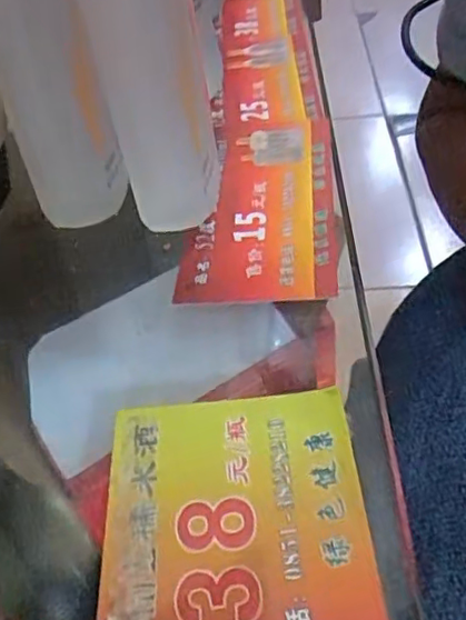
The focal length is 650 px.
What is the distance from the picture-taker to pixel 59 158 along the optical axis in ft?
0.68

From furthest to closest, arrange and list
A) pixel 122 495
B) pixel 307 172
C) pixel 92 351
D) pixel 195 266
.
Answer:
pixel 92 351, pixel 307 172, pixel 195 266, pixel 122 495

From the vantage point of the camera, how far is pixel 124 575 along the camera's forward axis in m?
0.15

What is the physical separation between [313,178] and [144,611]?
0.507ft

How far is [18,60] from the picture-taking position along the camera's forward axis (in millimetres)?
179

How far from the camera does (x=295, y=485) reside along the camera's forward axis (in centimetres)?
15.7

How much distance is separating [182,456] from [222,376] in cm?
10.7

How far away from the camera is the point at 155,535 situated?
0.15m

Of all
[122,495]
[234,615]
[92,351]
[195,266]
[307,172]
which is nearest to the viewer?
[234,615]

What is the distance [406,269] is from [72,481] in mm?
1024

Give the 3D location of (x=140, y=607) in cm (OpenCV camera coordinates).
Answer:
(-2.0, 6.3, 14.2)

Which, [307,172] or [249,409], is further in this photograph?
[307,172]

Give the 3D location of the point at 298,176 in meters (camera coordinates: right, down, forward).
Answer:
(0.024, -0.049, 0.238)

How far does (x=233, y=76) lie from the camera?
0.29 m

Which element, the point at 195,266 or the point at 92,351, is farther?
the point at 92,351

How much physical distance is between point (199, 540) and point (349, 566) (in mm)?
33

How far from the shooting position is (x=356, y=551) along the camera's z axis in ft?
0.48

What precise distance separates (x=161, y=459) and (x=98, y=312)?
0.396ft

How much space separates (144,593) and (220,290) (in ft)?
0.29

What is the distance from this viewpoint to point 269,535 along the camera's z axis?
0.491 ft

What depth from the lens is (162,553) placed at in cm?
14.9

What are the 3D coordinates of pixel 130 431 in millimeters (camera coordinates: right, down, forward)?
(-27, 31, 171)

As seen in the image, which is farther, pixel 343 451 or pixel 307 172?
pixel 307 172
